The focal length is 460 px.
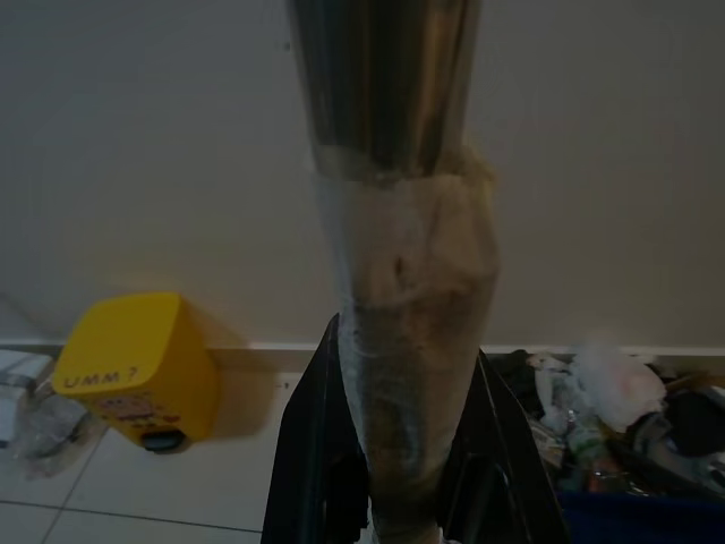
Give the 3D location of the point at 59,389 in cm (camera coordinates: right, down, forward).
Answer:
(-56.7, 21.6, 83.8)

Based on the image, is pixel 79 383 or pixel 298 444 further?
pixel 79 383

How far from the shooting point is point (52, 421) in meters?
1.012

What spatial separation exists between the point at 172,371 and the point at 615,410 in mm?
835

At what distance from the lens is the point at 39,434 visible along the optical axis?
3.283 ft

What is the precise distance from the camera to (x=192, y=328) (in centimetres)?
98.5

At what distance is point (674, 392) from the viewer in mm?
871

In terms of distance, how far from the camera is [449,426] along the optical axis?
6.1cm

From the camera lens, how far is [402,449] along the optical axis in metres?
0.061

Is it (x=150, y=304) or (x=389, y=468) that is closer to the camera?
(x=389, y=468)

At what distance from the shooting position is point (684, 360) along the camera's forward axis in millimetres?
882

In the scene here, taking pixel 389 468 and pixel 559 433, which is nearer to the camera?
pixel 389 468

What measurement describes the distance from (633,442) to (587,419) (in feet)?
0.301

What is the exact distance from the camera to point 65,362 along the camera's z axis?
87.2cm

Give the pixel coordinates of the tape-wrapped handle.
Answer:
(406,340)

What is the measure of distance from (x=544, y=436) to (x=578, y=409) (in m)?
0.091

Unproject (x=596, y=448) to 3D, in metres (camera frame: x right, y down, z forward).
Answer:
(0.412, 0.307, 0.791)

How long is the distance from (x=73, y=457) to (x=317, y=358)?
1.226 metres
